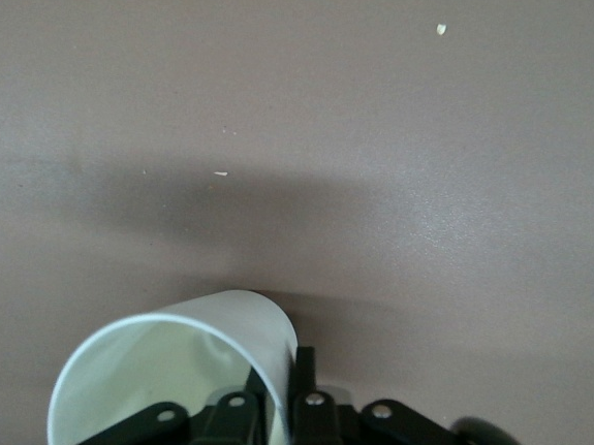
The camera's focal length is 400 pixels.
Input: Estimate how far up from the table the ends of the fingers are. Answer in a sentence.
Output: The fingertips are 3.1 cm off the table.
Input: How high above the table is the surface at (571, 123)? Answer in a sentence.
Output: The surface at (571, 123) is 0.0 cm above the table.
